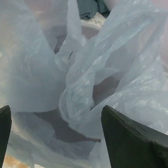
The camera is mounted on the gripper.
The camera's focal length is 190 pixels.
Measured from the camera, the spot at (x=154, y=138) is 8.5 centimeters away.
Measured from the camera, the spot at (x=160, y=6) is 62.3 centimeters away.
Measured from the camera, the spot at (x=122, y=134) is 10.3 centimeters away.
